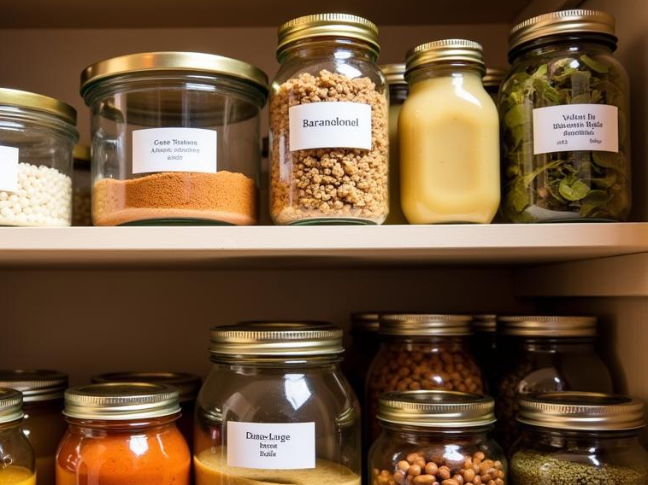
Pixel (141,302) lies at a distance from the jar of dried green herbs located at (566,121) of about 342 mm.
Between pixel (220,277) and pixel (168,177), the lens is nearest to pixel (168,177).
In camera coordinates, the jar of dried green herbs located at (566,121) has a depth of 567 mm.
Of pixel (519,42) and pixel (141,302), the one sitting further away is pixel (141,302).
